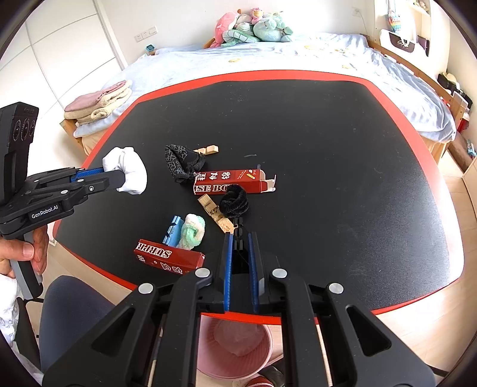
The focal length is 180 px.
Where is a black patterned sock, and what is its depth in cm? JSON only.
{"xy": [179, 162], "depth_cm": 19.0}
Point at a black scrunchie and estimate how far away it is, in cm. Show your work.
Pixel: (234, 202)
Edge pixels: (227, 217), (242, 187)
Span in pixels = sqrt((242 - 227)^2 + (217 - 187)^2) = 34 px
True span: about 3.3 cm
Depth = focal length * true span / span in pixels = 180 * 3.3 / 34 = 17.5 cm
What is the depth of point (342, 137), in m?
0.223
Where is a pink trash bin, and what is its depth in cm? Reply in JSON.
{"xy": [235, 345], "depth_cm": 42.3}
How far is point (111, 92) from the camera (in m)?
0.586
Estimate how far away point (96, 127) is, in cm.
63.0
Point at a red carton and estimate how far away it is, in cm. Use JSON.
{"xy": [232, 181], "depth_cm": 19.4}
